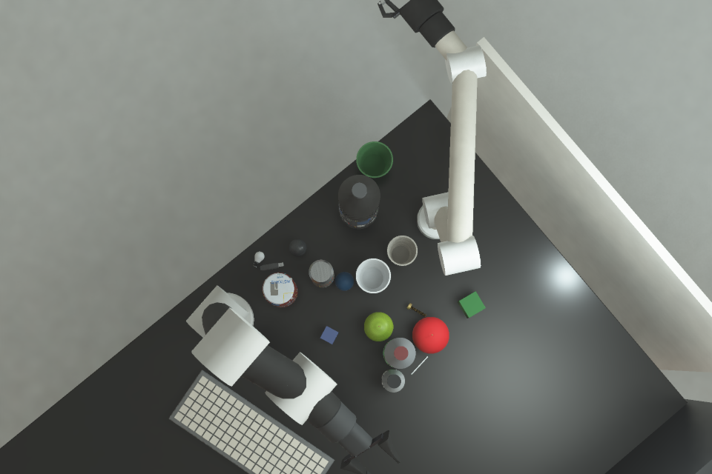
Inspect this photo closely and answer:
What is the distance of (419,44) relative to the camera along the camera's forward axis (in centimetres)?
332.1

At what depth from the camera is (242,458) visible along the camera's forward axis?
2453 millimetres

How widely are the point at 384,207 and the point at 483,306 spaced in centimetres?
31.8

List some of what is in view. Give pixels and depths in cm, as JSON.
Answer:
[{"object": "cup", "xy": [373, 275], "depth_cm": 250.9}, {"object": "ball", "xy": [344, 281], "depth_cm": 246.9}]

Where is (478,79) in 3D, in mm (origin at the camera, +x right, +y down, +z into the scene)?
(288, -370, 2604)

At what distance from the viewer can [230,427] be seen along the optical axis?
8.070 feet

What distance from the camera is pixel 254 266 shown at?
98.56 inches

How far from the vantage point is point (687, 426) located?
2.318 metres

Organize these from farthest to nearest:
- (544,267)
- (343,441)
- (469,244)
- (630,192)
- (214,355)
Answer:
1. (630,192)
2. (544,267)
3. (469,244)
4. (343,441)
5. (214,355)

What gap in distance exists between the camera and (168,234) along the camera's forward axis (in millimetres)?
3259

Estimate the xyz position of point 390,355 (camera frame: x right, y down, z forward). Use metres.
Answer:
(0.073, 0.253, 2.359)

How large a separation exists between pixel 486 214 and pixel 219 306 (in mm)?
687

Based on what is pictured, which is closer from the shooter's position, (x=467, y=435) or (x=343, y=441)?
(x=343, y=441)

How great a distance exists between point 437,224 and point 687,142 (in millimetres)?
1320

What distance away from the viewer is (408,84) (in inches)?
130.23

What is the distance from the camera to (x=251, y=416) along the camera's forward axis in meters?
2.462

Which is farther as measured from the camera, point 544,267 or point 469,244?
point 544,267

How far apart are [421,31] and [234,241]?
115.5cm
